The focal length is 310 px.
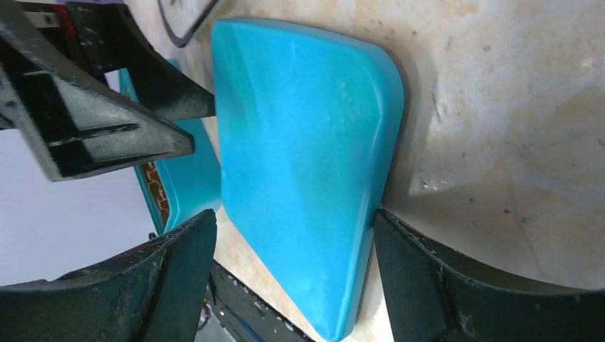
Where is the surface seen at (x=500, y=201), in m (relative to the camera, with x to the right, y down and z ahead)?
(0.070, 0.010, 0.108)

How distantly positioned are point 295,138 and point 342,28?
0.062 m

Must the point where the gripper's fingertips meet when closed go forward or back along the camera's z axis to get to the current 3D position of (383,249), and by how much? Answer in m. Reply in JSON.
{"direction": "back", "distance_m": 0.020}

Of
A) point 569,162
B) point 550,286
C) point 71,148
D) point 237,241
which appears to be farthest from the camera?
point 237,241

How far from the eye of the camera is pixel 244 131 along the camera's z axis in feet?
0.754

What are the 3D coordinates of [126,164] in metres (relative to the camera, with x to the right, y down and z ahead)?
(-0.111, -0.006, 0.194)

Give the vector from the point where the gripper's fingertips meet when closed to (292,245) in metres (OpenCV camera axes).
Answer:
(-0.003, 0.028, 0.059)

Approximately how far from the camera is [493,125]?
0.104 metres

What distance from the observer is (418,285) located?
91 millimetres

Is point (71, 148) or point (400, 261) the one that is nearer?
point (400, 261)

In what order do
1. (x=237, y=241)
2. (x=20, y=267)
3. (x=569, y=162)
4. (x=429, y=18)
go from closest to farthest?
(x=569, y=162)
(x=429, y=18)
(x=237, y=241)
(x=20, y=267)

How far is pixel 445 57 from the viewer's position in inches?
4.38

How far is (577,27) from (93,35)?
11.10 inches

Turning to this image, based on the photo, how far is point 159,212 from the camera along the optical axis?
16.80 inches

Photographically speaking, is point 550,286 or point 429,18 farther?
point 429,18

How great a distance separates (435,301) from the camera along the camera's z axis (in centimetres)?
8.0

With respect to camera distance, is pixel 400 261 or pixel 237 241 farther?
pixel 237 241

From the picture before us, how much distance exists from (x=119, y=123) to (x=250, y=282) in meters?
0.234

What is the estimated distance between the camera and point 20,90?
161mm

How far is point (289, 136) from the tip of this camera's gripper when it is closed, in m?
0.052

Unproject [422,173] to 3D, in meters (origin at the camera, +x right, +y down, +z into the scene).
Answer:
(0.051, 0.000, 0.132)

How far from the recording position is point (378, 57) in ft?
0.404

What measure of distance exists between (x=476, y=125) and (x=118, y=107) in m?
0.186

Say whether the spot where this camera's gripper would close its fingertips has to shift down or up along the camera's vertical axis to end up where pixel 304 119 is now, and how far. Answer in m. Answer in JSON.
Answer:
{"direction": "up", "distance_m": 0.049}

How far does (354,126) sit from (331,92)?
0.065ft

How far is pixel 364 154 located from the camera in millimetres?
133

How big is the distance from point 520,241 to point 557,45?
2.50 inches
